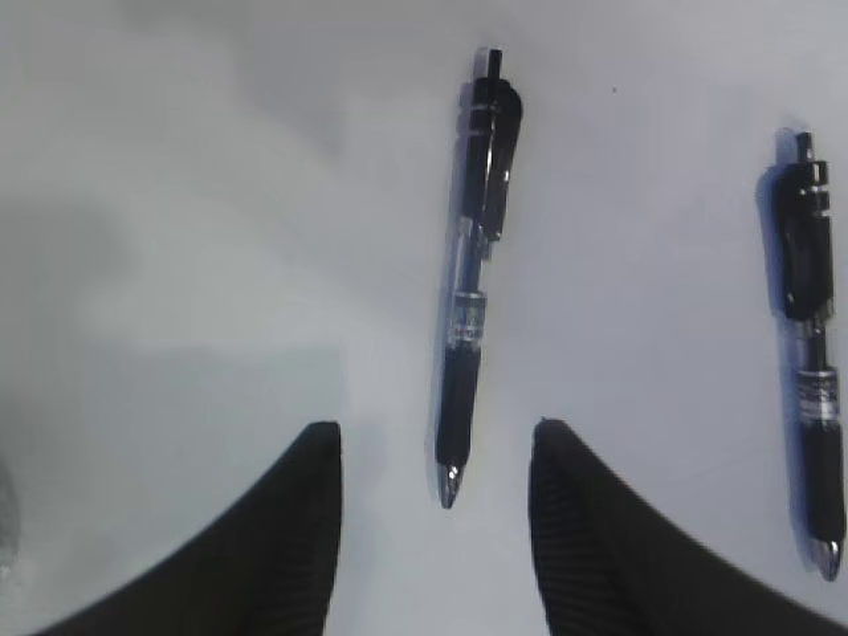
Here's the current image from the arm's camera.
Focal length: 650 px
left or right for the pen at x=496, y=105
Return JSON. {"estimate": "right"}
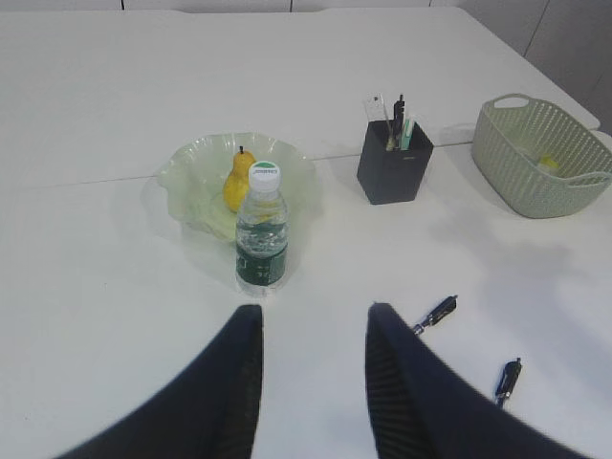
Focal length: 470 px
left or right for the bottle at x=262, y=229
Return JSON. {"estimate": "left"}
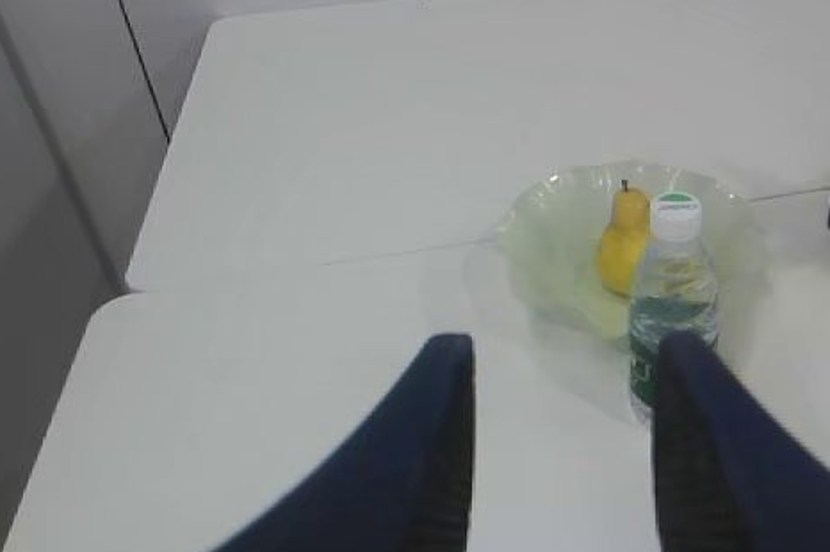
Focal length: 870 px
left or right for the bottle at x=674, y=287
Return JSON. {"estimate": "right"}
